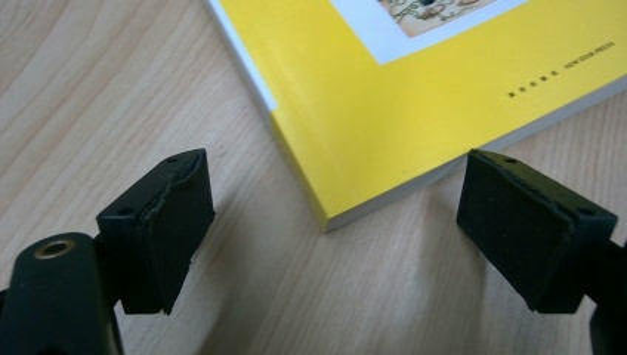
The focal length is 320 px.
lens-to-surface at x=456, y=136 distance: 0.101 m
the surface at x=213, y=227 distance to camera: 0.099 m
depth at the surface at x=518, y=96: 0.108 m
